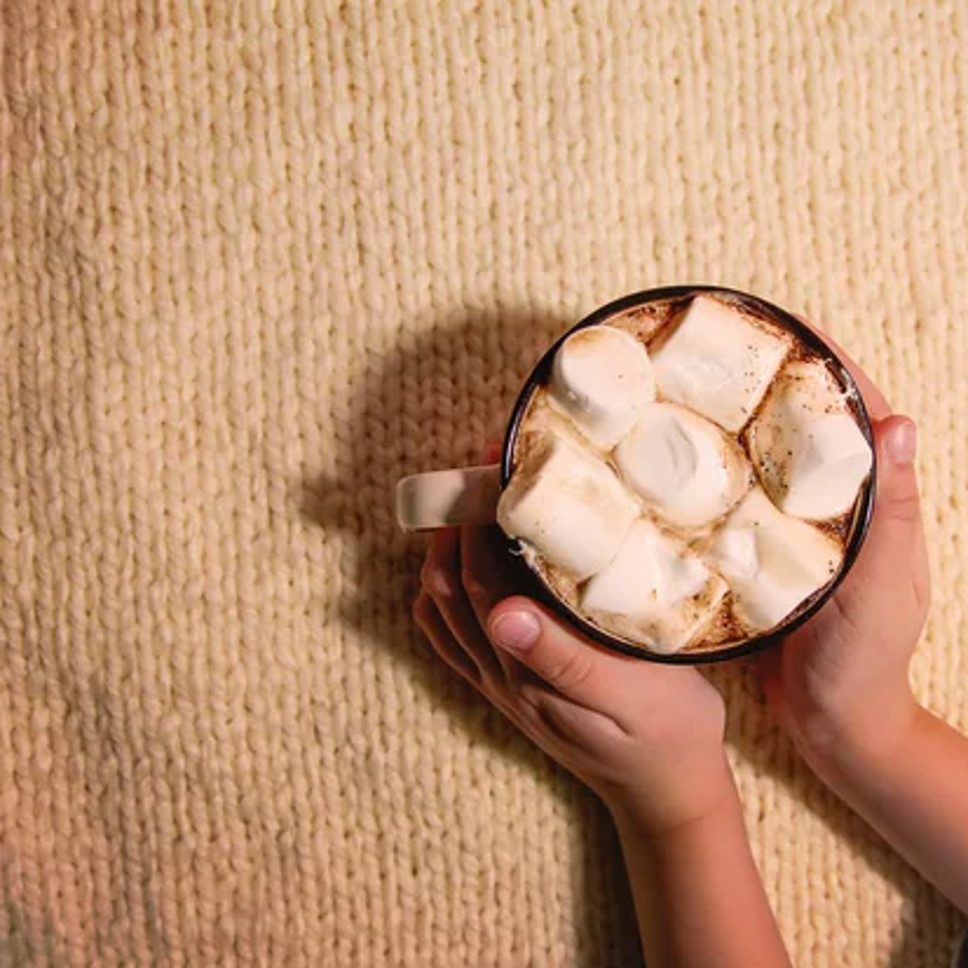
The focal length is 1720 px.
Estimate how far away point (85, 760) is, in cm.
51.8
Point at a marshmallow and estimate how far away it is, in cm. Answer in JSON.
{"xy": [809, 444], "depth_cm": 40.4}
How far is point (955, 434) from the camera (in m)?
0.539
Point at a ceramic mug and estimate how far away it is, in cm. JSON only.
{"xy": [493, 479], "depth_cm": 41.6}
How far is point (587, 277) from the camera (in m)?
0.524
